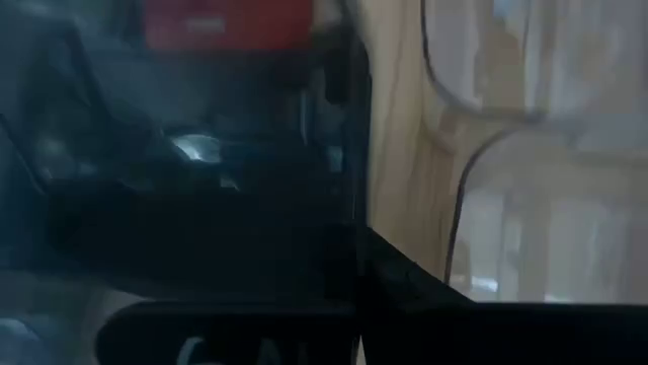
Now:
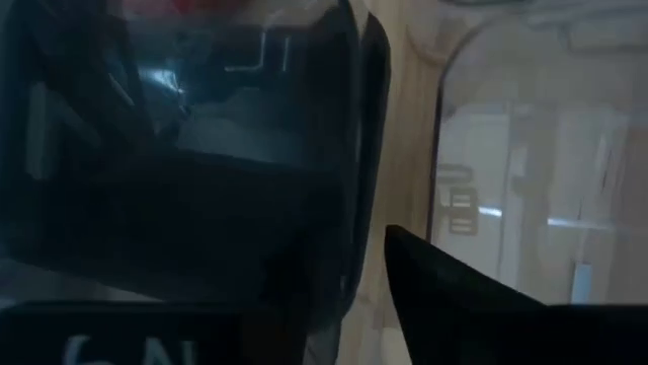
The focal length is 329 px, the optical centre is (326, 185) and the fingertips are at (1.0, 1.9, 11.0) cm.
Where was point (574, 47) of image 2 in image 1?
[581, 150]
